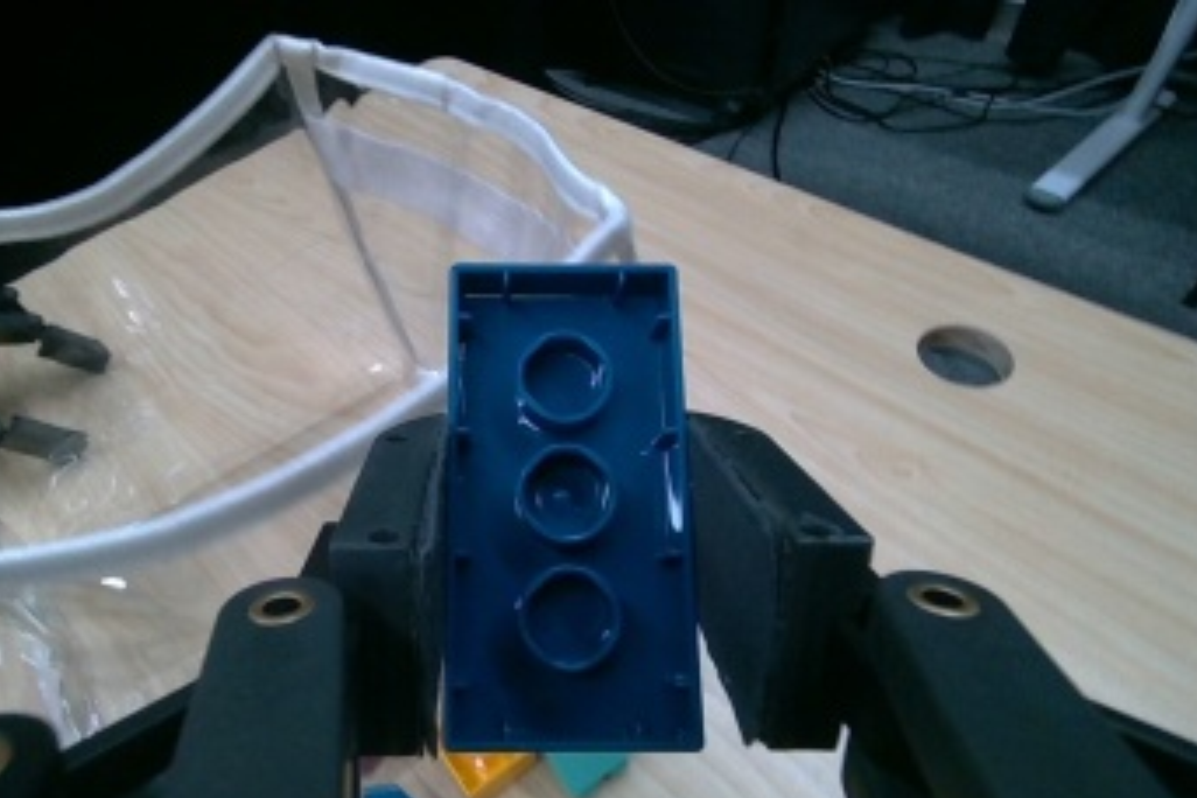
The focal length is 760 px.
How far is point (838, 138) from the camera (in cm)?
170.8
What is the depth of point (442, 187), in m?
0.31
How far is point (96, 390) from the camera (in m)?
0.49
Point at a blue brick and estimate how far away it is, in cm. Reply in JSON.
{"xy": [568, 635], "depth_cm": 9.4}
